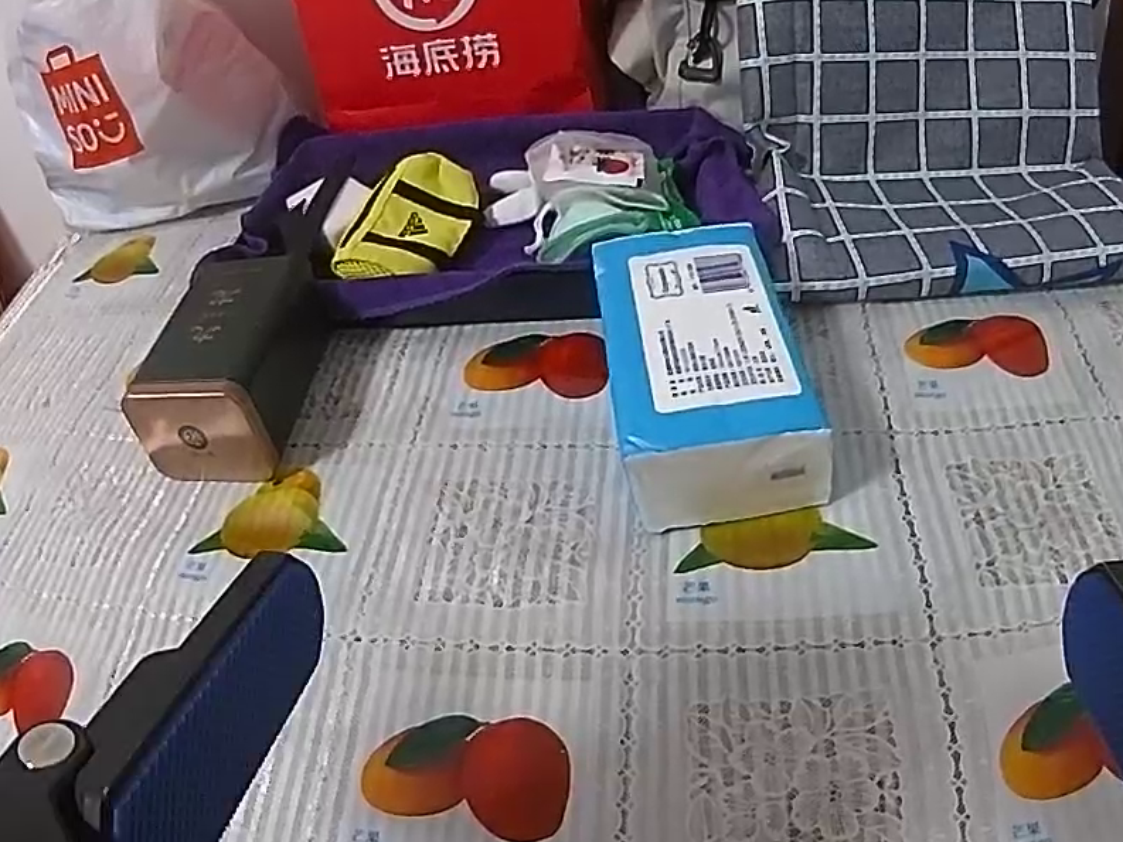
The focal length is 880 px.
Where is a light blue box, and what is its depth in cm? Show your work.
Pixel: (720, 425)
Edges: (609, 390), (800, 357)
Size in the image = sqrt((800 - 609)^2 + (390 - 357)^2) = 194 px
Physical size: about 8.7 cm
Distance = focal length * physical size / size in the image = 880 * 8.7 / 194 = 39.5 cm
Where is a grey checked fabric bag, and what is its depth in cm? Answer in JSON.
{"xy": [916, 29], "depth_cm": 57.4}
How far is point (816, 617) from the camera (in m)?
0.347
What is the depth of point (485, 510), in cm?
40.3
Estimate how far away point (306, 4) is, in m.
0.605
